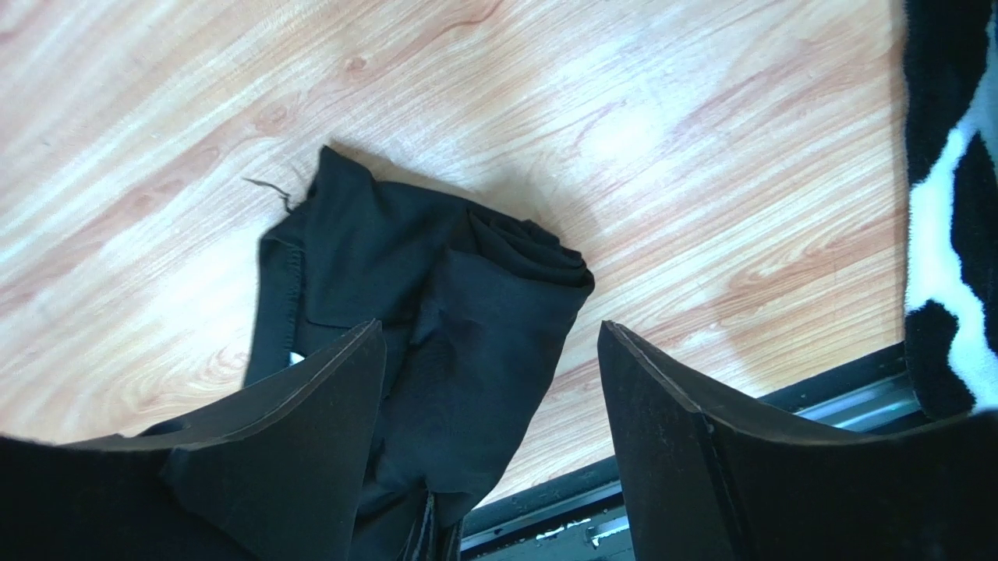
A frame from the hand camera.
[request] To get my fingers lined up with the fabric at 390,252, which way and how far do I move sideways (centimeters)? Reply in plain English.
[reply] With respect to the gripper tips, the lateral displacement of the fabric at 390,252 is 5.1 centimeters left.
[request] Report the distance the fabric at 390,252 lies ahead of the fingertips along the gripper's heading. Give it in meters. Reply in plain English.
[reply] Along the tool axis, the fabric at 390,252 sits beyond the tool tip by 0.090 meters.
